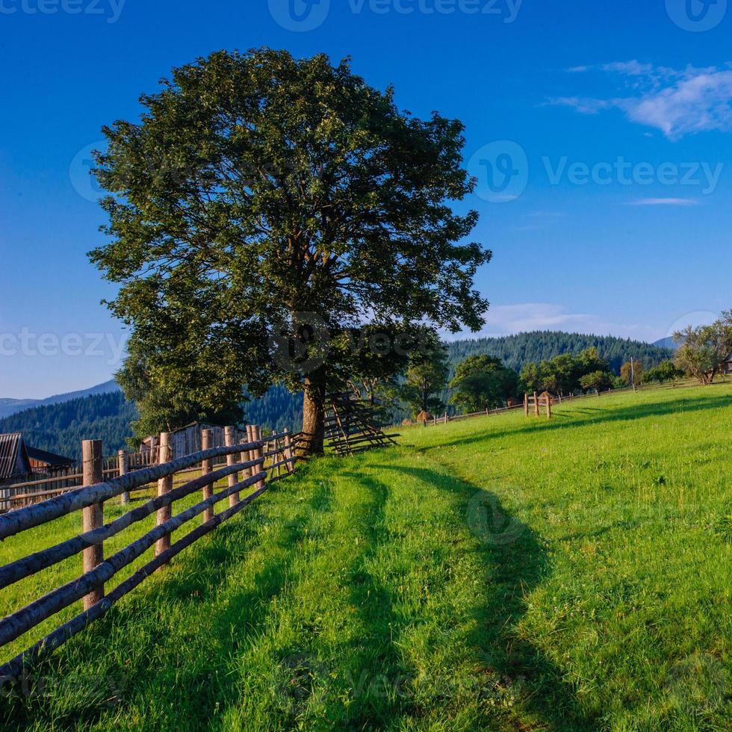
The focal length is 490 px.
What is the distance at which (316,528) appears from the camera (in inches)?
324

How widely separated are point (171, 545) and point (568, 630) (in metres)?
5.36

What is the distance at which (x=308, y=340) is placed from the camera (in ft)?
64.7

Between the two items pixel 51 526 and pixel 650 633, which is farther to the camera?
pixel 51 526

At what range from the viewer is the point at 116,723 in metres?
3.45

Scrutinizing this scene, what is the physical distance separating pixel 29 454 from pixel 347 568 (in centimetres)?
6750

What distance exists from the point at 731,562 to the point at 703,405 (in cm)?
2621

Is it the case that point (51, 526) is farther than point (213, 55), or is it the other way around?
point (213, 55)

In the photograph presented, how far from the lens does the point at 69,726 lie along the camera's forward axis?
11.4 feet

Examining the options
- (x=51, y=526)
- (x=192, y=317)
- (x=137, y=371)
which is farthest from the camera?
(x=137, y=371)

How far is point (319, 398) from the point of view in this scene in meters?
21.0

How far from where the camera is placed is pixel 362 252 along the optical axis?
19422mm

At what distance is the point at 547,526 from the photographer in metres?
7.49

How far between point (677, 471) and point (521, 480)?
3.13 metres

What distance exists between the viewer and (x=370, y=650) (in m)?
4.34

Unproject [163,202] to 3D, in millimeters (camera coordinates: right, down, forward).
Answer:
(-7850, -6347, 18891)

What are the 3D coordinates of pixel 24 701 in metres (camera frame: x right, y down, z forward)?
(-2.55, 2.51, 3.65)

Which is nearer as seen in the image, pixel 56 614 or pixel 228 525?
pixel 56 614

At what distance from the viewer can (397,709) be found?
3.62 m

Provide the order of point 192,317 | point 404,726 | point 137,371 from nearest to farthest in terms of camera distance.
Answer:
1. point 404,726
2. point 192,317
3. point 137,371

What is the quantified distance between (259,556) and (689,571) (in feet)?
17.3

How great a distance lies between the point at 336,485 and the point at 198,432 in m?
36.1

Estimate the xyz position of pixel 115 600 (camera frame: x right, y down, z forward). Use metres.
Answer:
(-2.82, 2.64, 5.50)
